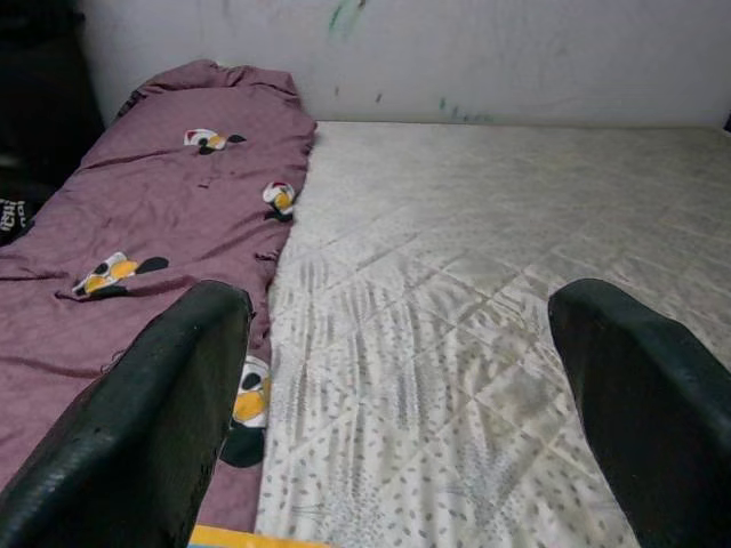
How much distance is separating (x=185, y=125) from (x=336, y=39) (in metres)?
0.45

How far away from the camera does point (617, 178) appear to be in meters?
1.06

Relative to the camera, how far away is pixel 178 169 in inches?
37.09

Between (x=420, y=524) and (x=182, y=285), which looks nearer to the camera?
(x=420, y=524)

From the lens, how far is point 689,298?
0.71 meters

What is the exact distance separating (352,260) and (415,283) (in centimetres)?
11.3

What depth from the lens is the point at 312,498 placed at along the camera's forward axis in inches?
17.78

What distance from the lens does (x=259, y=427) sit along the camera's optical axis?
494 millimetres

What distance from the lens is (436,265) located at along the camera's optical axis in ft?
2.50

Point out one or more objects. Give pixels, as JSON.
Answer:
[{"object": "back wall", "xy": [457, 47]}]

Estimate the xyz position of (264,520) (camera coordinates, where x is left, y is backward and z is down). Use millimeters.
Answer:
(94, -433, 233)

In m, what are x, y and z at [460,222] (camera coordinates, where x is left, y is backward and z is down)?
(-0.179, -0.873, -0.089)

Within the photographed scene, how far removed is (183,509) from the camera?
7.1cm

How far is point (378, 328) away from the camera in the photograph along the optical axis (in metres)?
0.64

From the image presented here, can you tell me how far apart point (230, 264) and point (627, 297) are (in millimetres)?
655

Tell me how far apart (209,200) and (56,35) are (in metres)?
0.54

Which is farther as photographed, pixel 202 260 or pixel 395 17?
pixel 395 17

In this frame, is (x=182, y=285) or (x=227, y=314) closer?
(x=227, y=314)
